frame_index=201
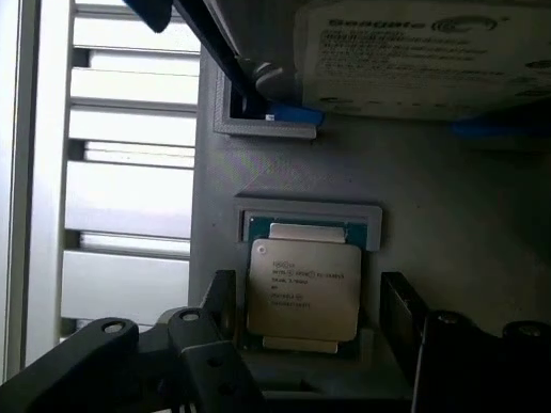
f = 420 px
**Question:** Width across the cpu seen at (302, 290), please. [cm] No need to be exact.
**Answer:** 4 cm

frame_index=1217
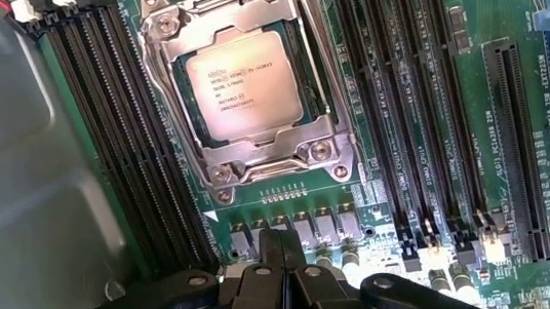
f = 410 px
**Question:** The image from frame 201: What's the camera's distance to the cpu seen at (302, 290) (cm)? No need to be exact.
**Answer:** 15 cm

